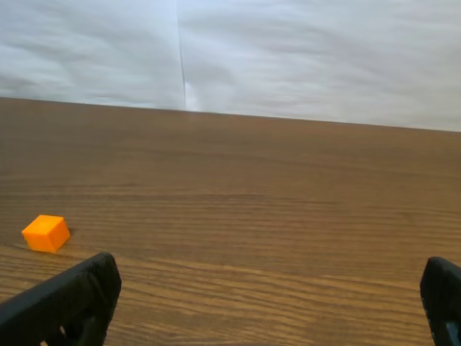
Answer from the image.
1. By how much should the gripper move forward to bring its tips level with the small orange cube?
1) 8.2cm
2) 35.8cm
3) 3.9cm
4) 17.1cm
4
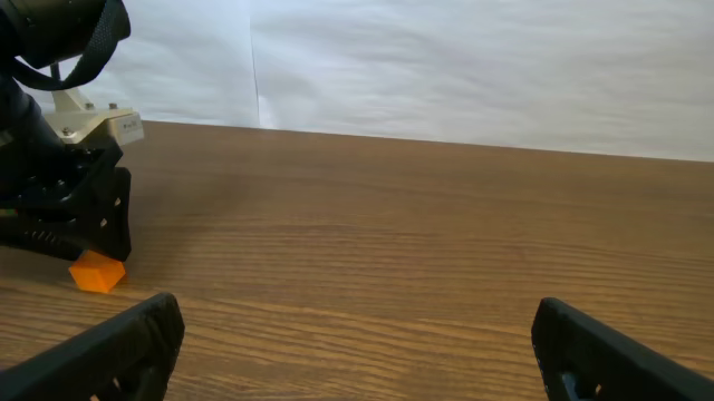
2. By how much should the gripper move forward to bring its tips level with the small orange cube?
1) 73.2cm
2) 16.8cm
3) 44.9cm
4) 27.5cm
2
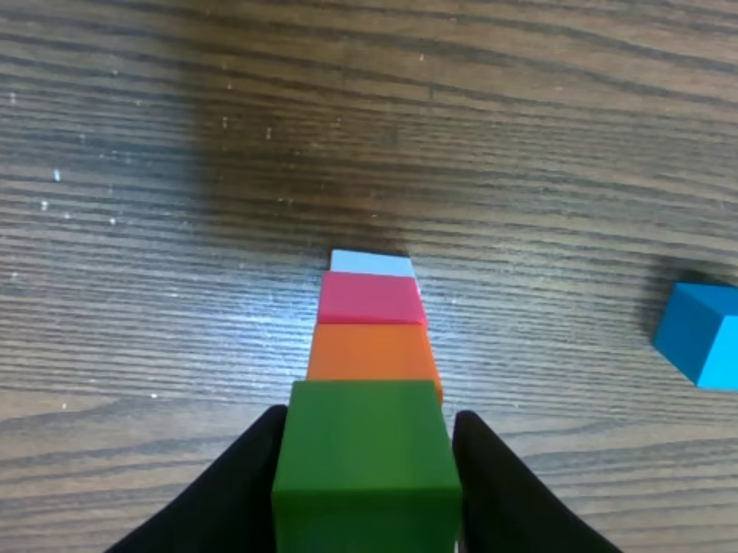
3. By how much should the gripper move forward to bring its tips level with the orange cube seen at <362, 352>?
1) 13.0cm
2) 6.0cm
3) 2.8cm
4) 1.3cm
4
